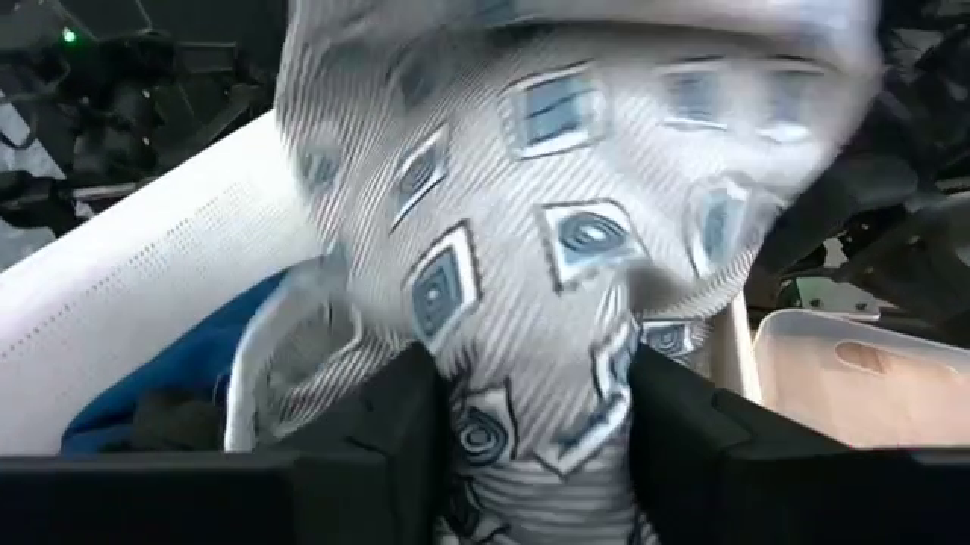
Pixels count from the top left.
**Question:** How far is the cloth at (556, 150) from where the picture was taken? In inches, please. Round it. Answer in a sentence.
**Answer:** Relative to the camera, the cloth at (556, 150) sits at a depth of 4 inches.

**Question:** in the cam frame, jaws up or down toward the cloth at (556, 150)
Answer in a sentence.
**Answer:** In the wrist camera frame, the gripper points at the cloth at (556, 150) by going up.

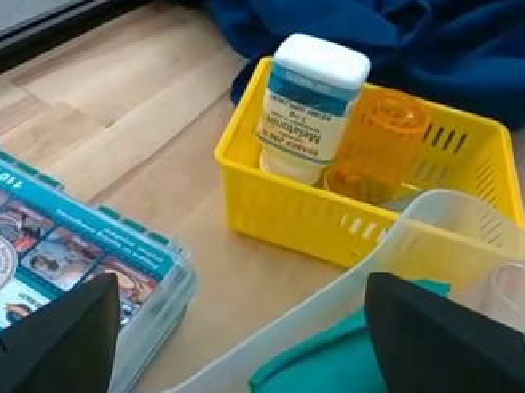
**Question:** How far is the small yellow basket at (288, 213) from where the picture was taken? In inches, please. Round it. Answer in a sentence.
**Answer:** Relative to the camera, the small yellow basket sits at a depth of 10 inches.

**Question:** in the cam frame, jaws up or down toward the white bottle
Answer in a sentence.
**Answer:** In the wrist camera frame, the gripper points at the white bottle by going up.

